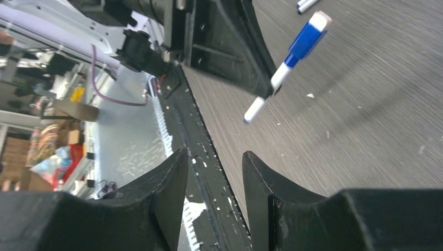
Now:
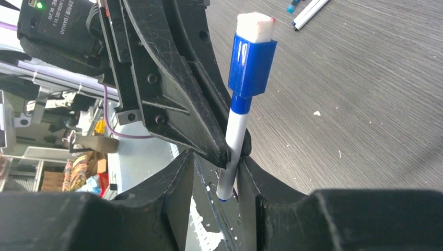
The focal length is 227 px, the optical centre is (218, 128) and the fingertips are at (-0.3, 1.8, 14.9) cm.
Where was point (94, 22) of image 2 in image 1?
out of view
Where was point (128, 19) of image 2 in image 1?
out of view
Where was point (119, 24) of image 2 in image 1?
out of view
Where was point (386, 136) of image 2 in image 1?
[372, 120]
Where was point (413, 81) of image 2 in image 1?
[403, 72]
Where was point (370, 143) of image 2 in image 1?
[357, 126]
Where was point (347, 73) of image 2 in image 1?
[344, 60]
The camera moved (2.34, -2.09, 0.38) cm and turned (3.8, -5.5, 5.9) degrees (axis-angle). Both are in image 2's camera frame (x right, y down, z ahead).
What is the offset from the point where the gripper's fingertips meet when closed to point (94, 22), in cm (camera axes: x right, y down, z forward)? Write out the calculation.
Same point in image 1: out of view, so can't triangulate
Depth by eye ≈ 18.5 cm
Right of the camera ≈ -10.3 cm
Down from the camera ≈ -8.8 cm
Offset = (right, down, depth) - fingertips = (-10.3, -8.8, 18.5) - (-0.3, 1.8, 14.9) = (-10.0, -10.6, 3.6) cm
Would closing now pinch that exact spot? no
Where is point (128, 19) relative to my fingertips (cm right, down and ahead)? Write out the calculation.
Same point in image 1: out of view, so can't triangulate
Depth by eye ≈ 13.6 cm
Right of the camera = (x - centre x) × depth / focal length = (128 - 218) × 13.6 / 227 = -5.4 cm
Down from the camera = (y - centre y) × depth / focal length = (19 - 128) × 13.6 / 227 = -6.5 cm
Offset = (right, down, depth) - fingertips = (-5.4, -6.5, 13.6) - (-0.3, 1.8, 14.9) = (-5.1, -8.3, -1.3) cm
Would closing now pinch that exact spot? no
